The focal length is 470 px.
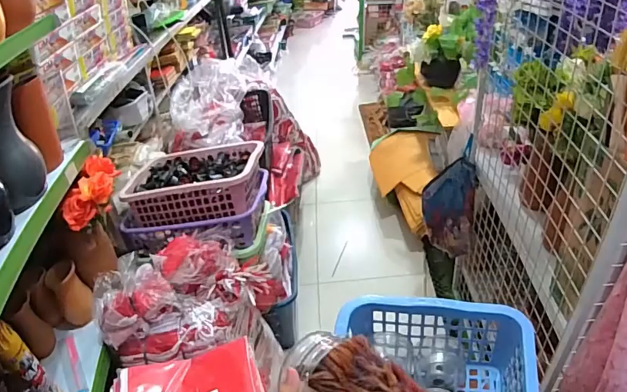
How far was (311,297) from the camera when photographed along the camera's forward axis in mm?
1954

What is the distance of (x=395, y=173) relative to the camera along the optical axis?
2.246m

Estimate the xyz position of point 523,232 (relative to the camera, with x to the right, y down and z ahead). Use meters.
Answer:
(0.529, 0.085, 1.108)

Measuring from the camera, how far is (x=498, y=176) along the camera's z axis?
1.305 meters

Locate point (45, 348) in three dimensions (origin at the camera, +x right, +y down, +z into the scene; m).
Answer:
(-0.749, 0.352, 1.077)

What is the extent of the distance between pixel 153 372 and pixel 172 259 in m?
0.458

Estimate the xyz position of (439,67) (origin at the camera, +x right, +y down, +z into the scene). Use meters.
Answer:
(0.508, -0.559, 1.917)

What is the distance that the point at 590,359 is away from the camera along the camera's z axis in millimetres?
732

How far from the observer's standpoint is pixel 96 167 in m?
1.092

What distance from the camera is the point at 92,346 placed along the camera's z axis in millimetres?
1083

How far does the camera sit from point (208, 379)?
2.342ft

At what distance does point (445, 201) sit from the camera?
155.1 centimetres

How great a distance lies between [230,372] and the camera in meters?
0.704
